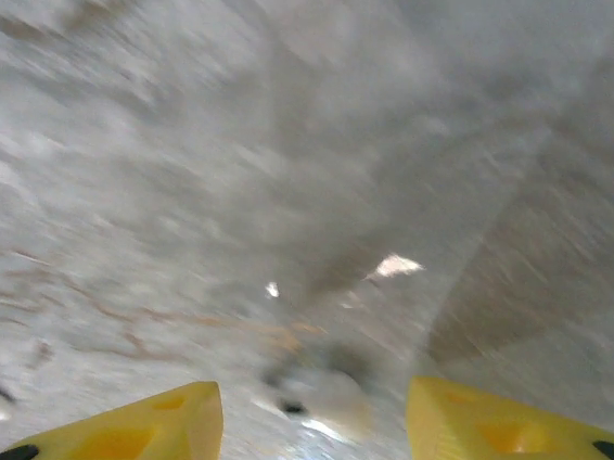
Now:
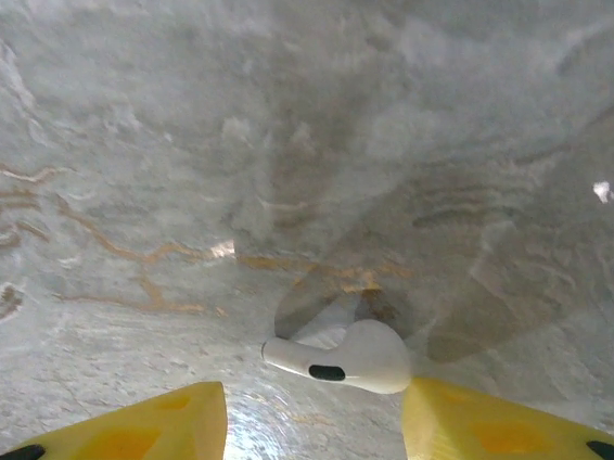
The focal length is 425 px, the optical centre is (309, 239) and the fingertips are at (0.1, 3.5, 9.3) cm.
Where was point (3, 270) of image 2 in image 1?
[35, 328]
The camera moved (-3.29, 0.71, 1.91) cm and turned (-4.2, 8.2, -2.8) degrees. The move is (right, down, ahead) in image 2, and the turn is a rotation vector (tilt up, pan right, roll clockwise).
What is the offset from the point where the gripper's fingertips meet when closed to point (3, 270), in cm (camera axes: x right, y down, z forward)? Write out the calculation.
Same point in image 1: (35, 328)
Lens distortion: small
With the camera's turn undone = (35, 328) rotated by (4.2, -8.2, 2.8) degrees = (-60, 288)
Shift in x = -60 − 3 = -63 px
Pixels from centre = -60 − 309 = -369 px
Depth = (focal length × move right − pixels from centre × move ahead) ÷ shift = (425 × (-3.29) − (-369) × 1.91) ÷ (-63) = (-1398.25 − (-704.79)) ÷ (-63) = -693.46 ÷ (-63) = 11.0 cm
Right of the camera = (x − centre x) × depth ÷ focal length = (3 − 309) × 11.0 ÷ 425 = -7.9 cm
Down from the camera = (y − centre y) × depth ÷ focal length = (270 − 239) × 11.0 ÷ 425 = 0.8 cm
From the fingertips = (right, down, depth) − fingertips = (-7.9, 0.8, 11.0) − (0.1, 3.5, 9.3) = (-8.0, -2.7, 1.7) cm
Between the fingers? no
